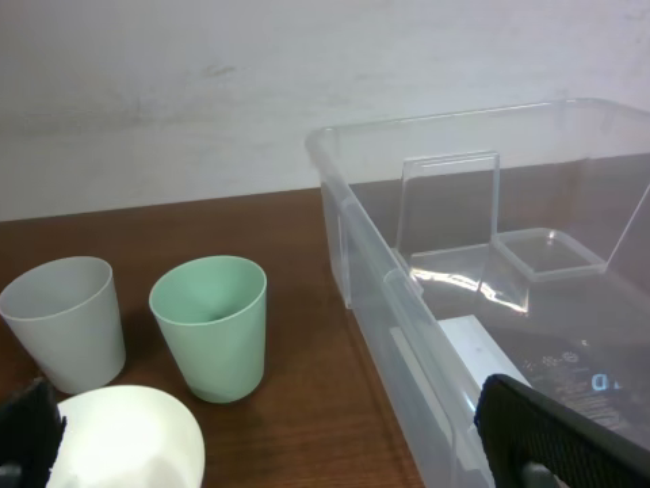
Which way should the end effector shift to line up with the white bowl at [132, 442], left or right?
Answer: left
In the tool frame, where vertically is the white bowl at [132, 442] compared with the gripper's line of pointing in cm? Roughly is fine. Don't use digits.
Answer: down by sixteen centimetres
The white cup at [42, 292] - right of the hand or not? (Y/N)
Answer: N
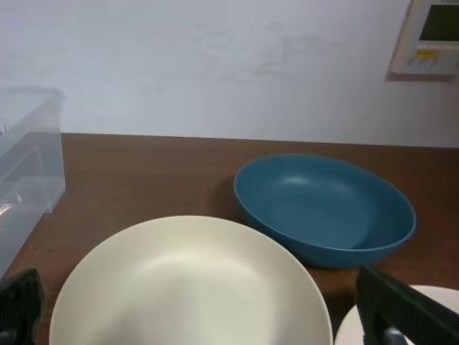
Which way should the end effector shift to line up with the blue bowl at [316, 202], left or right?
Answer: right
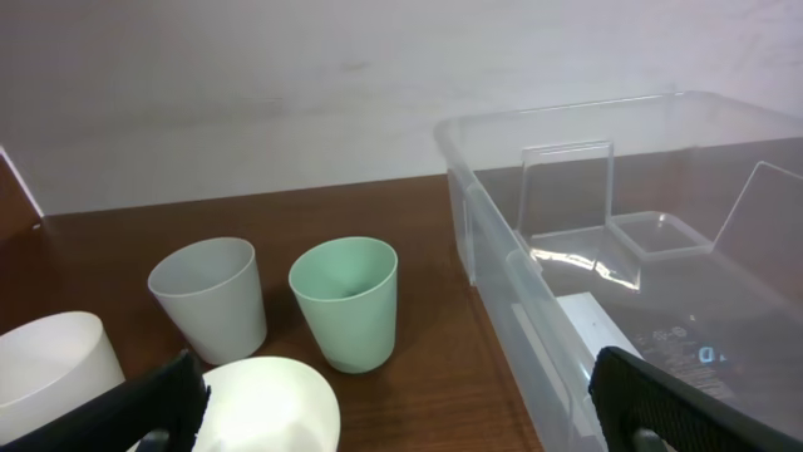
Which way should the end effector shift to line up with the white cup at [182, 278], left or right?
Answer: left
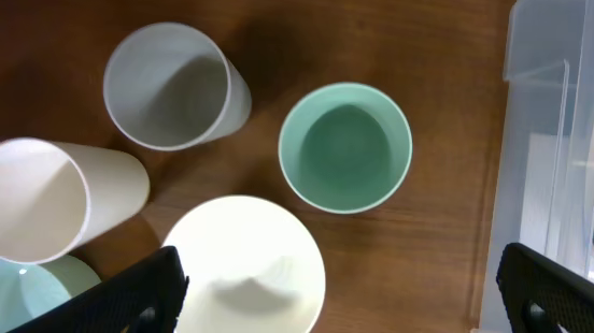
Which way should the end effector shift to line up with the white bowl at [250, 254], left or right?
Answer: left
